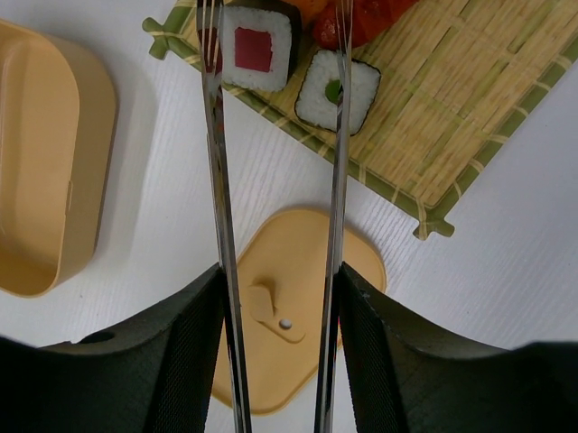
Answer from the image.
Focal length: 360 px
How far does the sushi roll near (262, 29) sit from the gripper fingertips in mm? Answer: 125 mm
